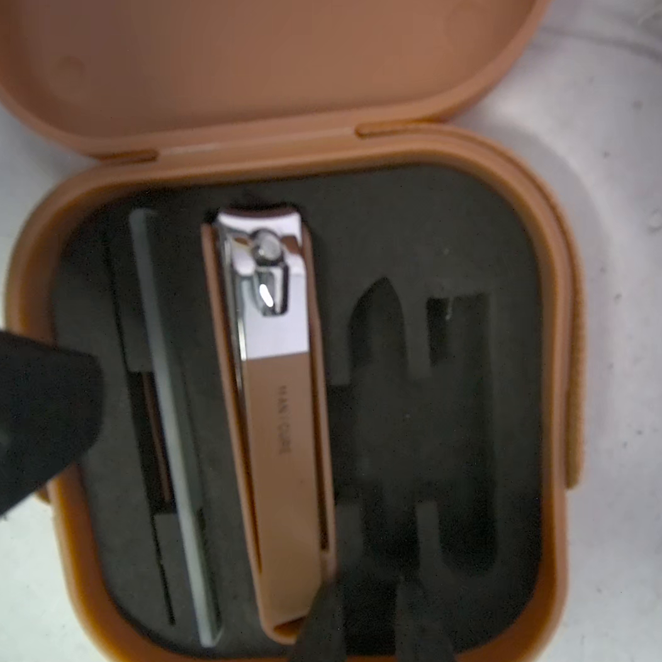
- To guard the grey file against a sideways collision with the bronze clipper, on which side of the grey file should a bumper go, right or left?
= right
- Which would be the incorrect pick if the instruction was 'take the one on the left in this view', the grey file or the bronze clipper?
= the bronze clipper
